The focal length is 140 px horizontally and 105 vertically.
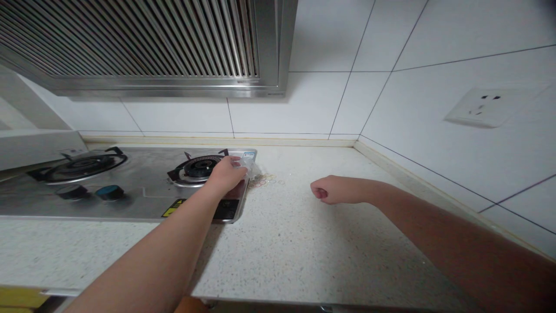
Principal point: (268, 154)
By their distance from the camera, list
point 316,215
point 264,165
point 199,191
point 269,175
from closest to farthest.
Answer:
point 199,191 < point 316,215 < point 269,175 < point 264,165

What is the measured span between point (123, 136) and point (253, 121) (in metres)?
0.687

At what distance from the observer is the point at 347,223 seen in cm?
28.3

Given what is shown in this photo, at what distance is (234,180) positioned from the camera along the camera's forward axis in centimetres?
28.8

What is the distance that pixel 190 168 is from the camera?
0.435 m

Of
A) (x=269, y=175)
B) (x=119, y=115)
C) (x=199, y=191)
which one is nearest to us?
(x=199, y=191)

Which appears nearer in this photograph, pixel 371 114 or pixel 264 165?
pixel 264 165

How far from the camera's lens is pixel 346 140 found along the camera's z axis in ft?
2.091

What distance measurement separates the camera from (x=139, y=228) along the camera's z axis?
276 mm

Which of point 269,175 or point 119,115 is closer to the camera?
point 269,175

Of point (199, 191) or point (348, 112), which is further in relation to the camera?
point (348, 112)

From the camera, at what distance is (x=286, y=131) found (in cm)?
63.6

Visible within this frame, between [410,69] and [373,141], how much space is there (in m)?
0.322

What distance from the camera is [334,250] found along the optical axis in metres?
0.236

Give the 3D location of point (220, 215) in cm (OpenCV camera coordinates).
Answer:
(-10.2, 17.1, 28.7)

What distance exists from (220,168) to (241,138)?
0.394 meters

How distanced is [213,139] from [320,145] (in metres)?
0.530

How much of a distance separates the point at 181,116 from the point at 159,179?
38.3 cm

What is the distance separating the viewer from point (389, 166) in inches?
17.77

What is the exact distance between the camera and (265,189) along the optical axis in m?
0.377

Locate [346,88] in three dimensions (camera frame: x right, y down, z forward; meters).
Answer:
(0.287, -0.323, 0.500)

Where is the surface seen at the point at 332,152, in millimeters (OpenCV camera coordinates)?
(282, -11, 601)

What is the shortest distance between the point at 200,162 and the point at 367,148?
65.9 centimetres
